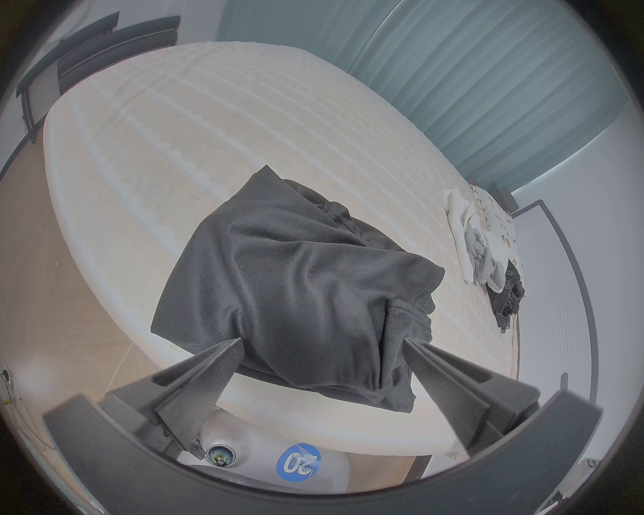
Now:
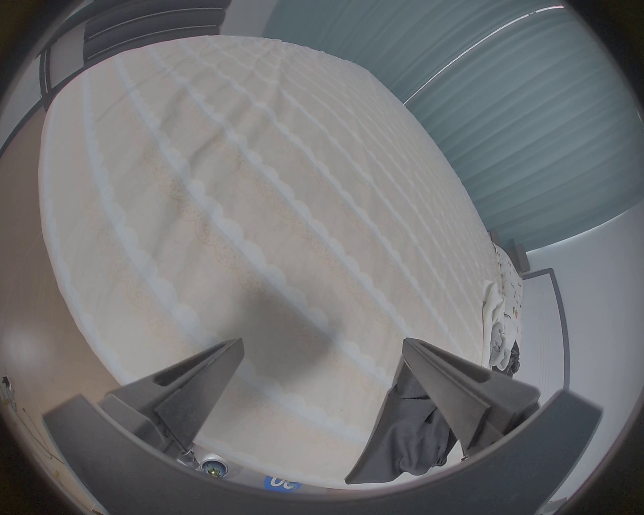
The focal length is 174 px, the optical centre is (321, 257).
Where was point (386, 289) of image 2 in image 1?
[242, 138]
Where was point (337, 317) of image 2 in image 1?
[180, 146]
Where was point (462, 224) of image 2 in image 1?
[403, 143]
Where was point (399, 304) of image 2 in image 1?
[258, 149]
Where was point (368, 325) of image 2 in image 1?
[211, 154]
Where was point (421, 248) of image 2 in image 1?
[308, 128]
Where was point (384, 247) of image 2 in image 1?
[248, 119]
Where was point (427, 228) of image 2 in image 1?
[326, 121]
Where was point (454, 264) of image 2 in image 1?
[378, 156]
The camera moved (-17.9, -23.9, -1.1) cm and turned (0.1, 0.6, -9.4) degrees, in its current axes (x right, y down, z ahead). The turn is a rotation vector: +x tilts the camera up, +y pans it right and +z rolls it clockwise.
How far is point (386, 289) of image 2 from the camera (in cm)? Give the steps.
In image 1: (242, 138)
Lens distortion: too large to triangulate
Depth ≈ 22.7 cm
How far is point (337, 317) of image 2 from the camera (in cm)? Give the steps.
In image 1: (180, 146)
Lens distortion: too large to triangulate
Depth ≈ 17.7 cm
